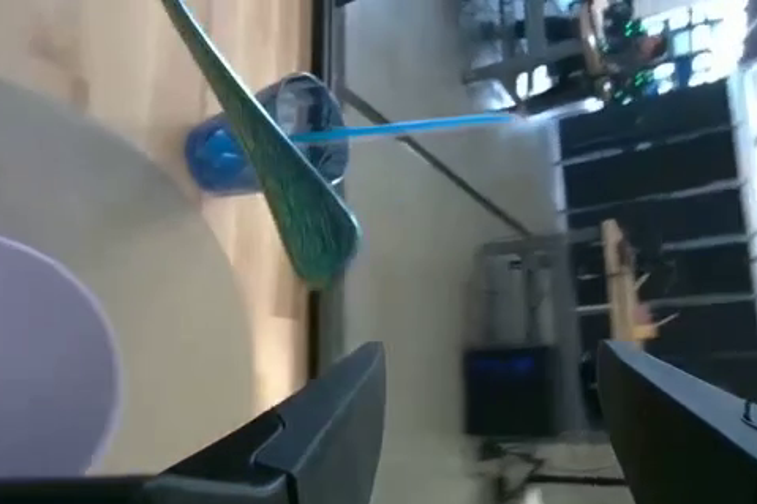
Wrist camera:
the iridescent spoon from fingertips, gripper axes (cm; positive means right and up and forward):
[-4.4, 2.5, 2.6]
